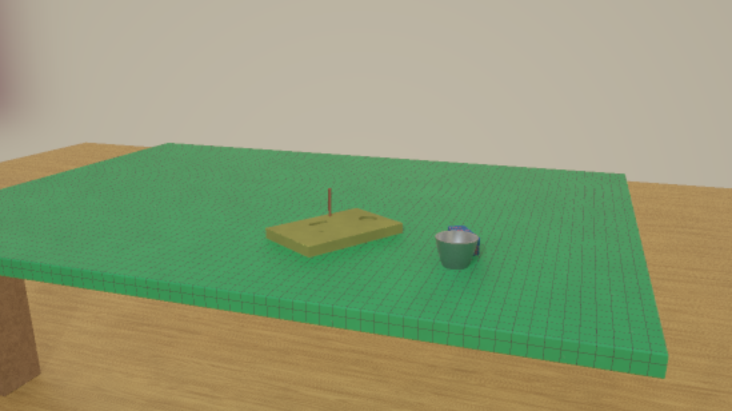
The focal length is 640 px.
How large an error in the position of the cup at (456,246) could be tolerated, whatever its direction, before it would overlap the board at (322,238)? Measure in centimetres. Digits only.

12.8

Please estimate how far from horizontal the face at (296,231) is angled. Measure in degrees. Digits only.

0

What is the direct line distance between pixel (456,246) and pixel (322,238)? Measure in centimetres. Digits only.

21.2

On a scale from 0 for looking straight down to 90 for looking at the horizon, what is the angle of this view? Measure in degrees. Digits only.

75

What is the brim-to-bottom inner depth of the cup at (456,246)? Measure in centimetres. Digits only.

3.6

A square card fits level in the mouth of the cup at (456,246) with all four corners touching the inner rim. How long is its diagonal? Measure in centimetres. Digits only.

5.3

